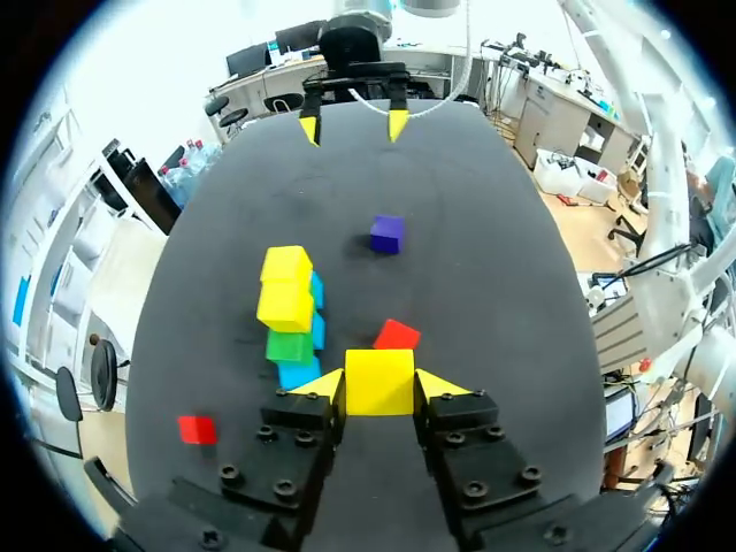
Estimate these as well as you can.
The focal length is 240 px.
Operator: In this picture, how far from the camera is the yellow cube @ (380, 383), in millimeters? Tell me briefly.
Robot: Its depth is about 101 millimeters.
Operator: Distance from camera: which is greater, the spot at pixel (201, 125) or the spot at pixel (466, 150)? Tell me briefly.
Robot: I'd go with the spot at pixel (201, 125).
Operator: At what distance from the camera does the spot at pixel (200, 160) appear, in millimeters? Tell me briefly.
Robot: Around 1279 millimeters.
Operator: does the spot at pixel (366, 269) exceed 140 millimeters in distance from the camera
Robot: yep
Operator: Tell me how far into the scene the spot at pixel (396, 455) sits, measured from the camera. Use millimeters. Tell me briefly.
Robot: I'd say 178 millimeters.
